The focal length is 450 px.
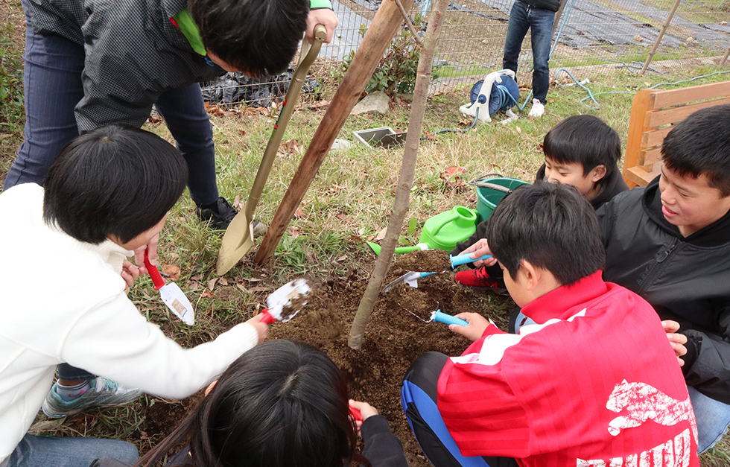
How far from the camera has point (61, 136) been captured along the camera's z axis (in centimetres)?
179

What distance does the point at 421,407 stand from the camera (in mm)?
1571

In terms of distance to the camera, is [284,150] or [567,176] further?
[284,150]

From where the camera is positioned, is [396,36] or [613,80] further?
[613,80]

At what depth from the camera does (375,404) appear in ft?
6.17

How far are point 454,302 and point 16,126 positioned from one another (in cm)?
322

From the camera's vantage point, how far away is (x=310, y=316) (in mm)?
2137

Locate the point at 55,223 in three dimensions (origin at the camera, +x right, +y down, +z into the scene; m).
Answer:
(-0.76, -0.02, 1.11)

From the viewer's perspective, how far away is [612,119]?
5.22m

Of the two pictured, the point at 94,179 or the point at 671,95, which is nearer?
the point at 94,179

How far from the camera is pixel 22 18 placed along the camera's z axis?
4020 millimetres

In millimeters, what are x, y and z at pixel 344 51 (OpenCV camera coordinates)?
(-215, -1913, 4746)

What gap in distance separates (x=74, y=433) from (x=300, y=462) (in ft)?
4.11

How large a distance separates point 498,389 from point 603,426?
25 centimetres

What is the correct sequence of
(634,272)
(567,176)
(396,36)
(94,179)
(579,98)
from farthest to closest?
(579,98)
(396,36)
(567,176)
(634,272)
(94,179)

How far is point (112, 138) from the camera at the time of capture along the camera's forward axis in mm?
1126

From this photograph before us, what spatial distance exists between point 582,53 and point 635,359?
8.74 metres

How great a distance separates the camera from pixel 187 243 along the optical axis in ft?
7.93

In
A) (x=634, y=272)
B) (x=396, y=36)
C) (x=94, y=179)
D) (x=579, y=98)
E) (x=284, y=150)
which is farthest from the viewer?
(x=579, y=98)

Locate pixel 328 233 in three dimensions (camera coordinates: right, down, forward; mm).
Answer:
(-217, 0, 2719)

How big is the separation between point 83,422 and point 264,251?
1.05 metres

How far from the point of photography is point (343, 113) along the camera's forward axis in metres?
1.87

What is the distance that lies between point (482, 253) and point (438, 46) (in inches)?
177
